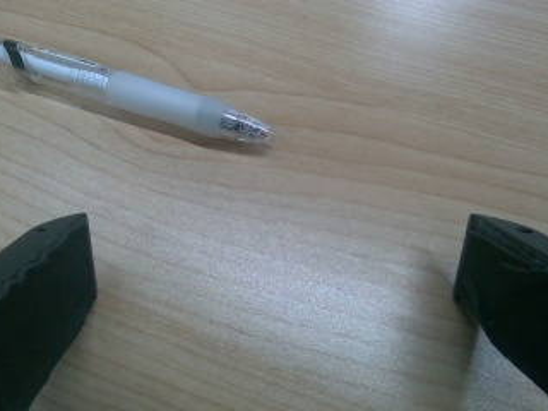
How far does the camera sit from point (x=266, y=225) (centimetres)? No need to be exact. about 11cm
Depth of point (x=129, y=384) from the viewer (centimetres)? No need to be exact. about 9cm
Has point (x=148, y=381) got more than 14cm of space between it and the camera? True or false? false
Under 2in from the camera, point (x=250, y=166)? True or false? false
